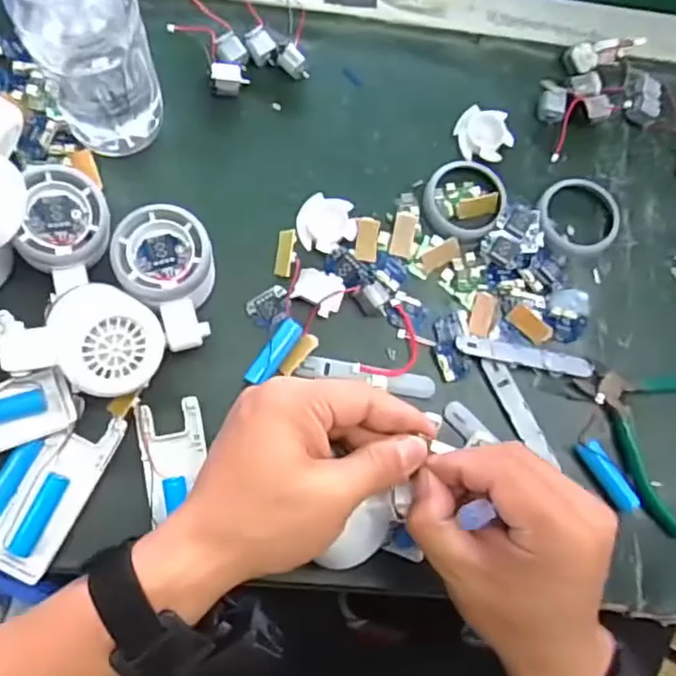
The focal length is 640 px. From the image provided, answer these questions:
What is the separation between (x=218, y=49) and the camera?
1.478 ft

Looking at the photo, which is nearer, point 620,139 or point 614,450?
point 614,450

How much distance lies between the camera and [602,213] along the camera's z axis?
46.8 centimetres

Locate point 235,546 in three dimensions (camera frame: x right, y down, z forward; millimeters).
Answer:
(-46, 94, 288)

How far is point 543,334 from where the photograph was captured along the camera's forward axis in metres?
0.445

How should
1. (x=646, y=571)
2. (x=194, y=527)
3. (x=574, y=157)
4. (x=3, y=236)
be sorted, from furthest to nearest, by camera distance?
(x=574, y=157) → (x=646, y=571) → (x=3, y=236) → (x=194, y=527)

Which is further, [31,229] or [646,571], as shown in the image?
[646,571]

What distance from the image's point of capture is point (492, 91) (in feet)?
1.600

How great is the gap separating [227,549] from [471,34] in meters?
0.407

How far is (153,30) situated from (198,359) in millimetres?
237

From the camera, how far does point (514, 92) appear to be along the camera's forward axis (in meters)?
0.487

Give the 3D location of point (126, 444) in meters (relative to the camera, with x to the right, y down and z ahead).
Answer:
(-0.132, 0.066, 0.396)

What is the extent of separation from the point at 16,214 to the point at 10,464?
0.488 feet

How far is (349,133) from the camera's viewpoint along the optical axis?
0.469 metres

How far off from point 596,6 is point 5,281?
1.547ft

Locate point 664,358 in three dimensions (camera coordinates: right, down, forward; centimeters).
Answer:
(22.7, 1.4, 45.2)

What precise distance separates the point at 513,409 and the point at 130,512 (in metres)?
0.256

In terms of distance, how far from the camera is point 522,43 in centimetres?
49.0

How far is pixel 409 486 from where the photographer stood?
0.343 m

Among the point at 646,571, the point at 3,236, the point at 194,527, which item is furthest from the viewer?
the point at 646,571

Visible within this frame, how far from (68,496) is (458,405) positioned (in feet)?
0.828

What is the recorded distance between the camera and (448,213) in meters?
0.456

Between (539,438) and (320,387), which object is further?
(539,438)
